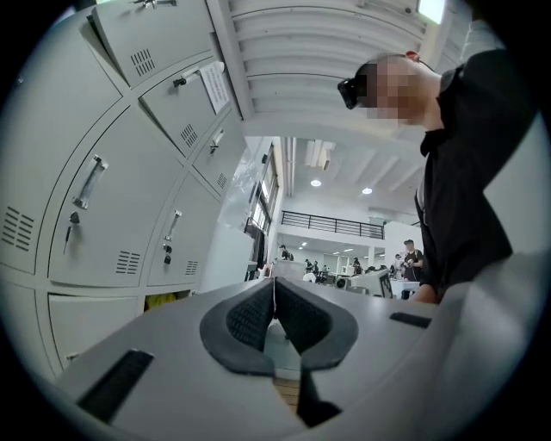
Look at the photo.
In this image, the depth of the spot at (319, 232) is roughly 239.8 inches.
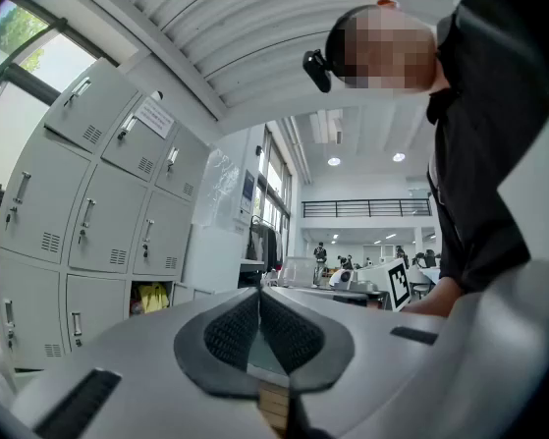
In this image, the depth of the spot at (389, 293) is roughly 5.9 inches.
